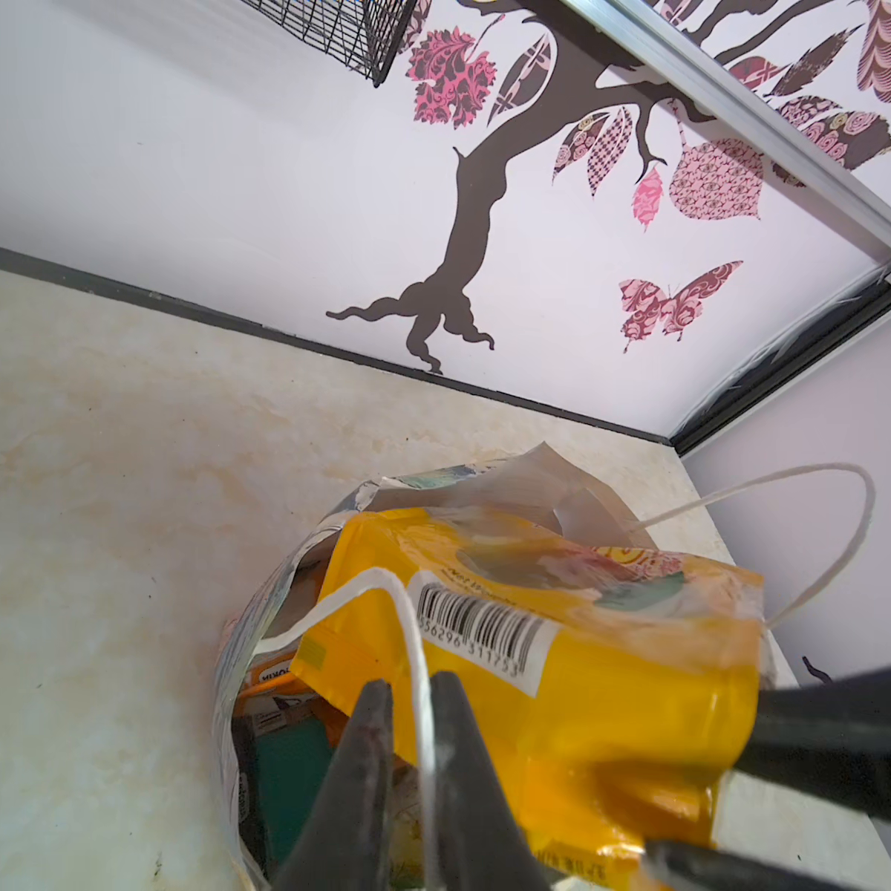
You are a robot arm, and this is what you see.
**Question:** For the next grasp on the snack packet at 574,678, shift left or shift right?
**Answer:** Looks like right.

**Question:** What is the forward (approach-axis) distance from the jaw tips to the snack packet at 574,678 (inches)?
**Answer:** 0.8 in along the approach axis.

